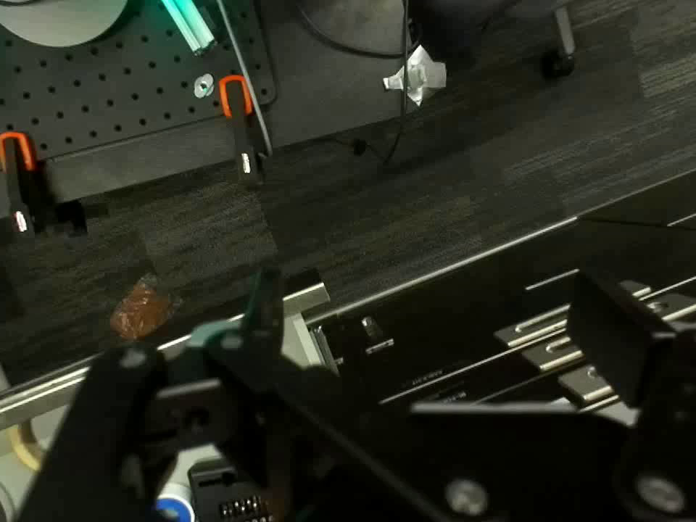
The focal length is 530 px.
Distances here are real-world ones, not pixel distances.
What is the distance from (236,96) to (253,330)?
0.445 m

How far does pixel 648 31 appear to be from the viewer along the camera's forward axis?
1304 millimetres

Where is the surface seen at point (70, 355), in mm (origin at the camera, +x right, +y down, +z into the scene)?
(-689, 235, 1302)

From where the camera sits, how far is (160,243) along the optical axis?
4.198 ft

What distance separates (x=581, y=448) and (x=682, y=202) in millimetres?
1084

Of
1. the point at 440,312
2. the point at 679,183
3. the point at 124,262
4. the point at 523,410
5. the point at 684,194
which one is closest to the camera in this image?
the point at 523,410

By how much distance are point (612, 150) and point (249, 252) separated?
3.066ft

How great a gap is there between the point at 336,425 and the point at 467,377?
600 mm

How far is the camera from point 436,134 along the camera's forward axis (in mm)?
1302

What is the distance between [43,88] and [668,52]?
1.383 meters

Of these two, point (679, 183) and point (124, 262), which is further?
point (124, 262)

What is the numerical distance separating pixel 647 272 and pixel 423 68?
1.487 feet

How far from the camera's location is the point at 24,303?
1.273 metres

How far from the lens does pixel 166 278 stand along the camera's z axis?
1293 millimetres

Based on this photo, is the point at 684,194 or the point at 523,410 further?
the point at 684,194

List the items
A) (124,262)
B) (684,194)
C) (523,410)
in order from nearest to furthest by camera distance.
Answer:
(523,410) → (684,194) → (124,262)

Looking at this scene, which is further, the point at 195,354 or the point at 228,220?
the point at 228,220

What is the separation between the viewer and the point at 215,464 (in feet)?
1.745

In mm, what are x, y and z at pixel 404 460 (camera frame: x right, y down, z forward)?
(8, 27, 72)

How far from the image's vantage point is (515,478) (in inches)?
3.11

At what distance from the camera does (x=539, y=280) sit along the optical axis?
898 mm

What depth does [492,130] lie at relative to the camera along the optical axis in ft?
4.308

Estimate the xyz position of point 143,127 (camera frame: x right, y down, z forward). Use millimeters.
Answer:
(-210, -137, 539)
